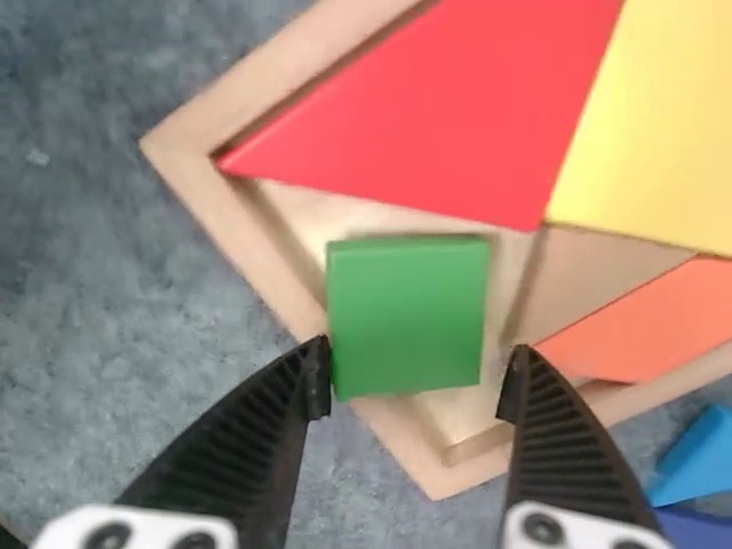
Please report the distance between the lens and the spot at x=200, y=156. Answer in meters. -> roughly 0.107 m
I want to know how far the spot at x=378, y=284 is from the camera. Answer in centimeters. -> roughly 11.4 cm
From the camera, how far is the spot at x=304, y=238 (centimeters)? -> roughly 12.1 cm
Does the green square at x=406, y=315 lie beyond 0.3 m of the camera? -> no
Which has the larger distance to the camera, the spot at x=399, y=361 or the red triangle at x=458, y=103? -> the spot at x=399, y=361
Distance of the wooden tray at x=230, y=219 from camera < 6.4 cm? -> no
